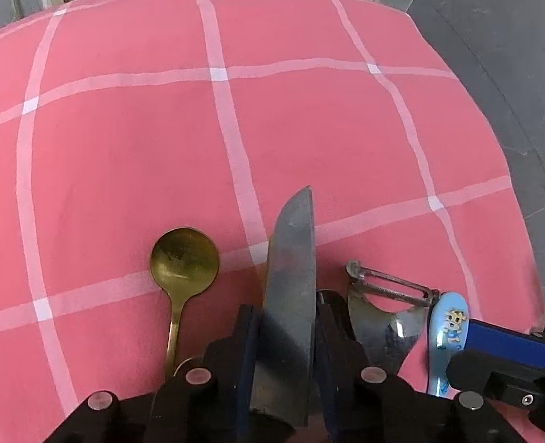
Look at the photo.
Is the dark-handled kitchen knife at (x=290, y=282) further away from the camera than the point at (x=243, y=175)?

no

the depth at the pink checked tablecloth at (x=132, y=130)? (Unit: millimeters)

145

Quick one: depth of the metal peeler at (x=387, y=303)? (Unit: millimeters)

145

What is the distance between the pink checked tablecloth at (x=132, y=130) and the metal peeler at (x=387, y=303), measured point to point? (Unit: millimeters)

150

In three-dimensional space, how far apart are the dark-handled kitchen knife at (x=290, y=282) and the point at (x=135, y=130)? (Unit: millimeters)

103

